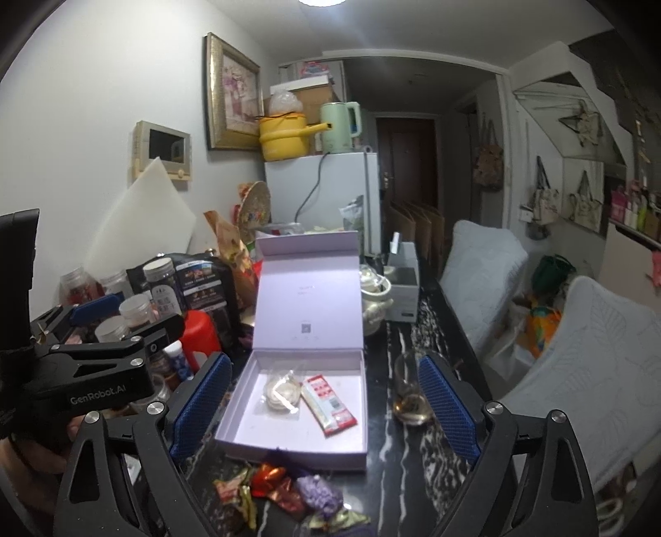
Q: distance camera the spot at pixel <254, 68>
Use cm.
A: The spot at pixel <254, 68> sits about 88.7 centimeters away.
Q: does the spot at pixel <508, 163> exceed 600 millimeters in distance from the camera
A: yes
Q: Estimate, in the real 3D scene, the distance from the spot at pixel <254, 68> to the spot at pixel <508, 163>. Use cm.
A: Straight line: 181.1 centimeters.
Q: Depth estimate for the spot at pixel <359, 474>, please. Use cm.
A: The spot at pixel <359, 474> sits about 29.3 centimeters away.
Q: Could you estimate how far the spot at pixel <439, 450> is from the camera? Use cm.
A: It's about 30.6 centimeters away.
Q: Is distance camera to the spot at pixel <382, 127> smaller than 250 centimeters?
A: no
